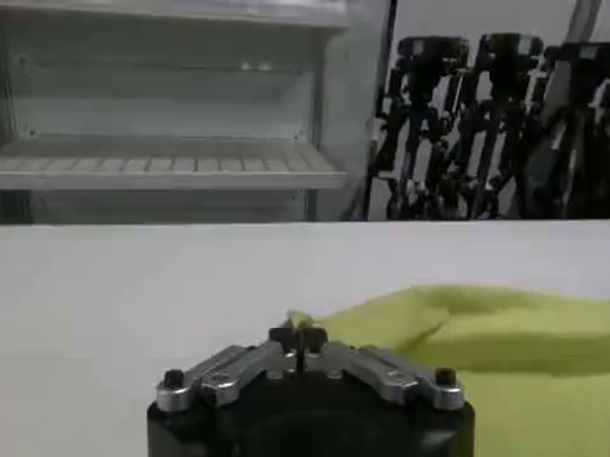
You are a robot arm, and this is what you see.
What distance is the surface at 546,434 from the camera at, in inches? ~10 in.
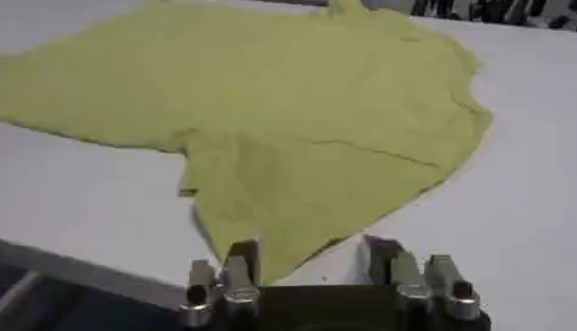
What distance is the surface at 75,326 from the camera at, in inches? ~40 in.
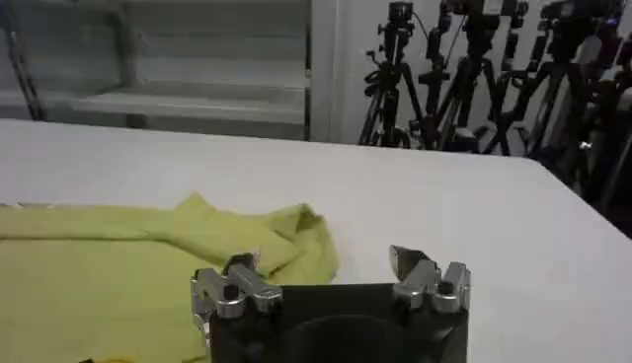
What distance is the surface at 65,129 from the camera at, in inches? ~26 in.
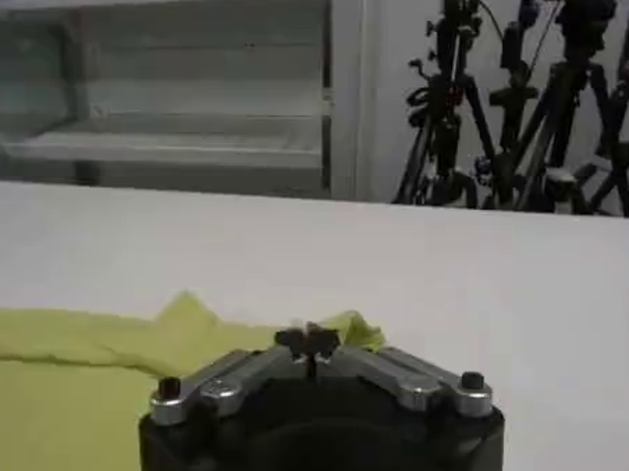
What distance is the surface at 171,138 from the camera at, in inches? ~47 in.
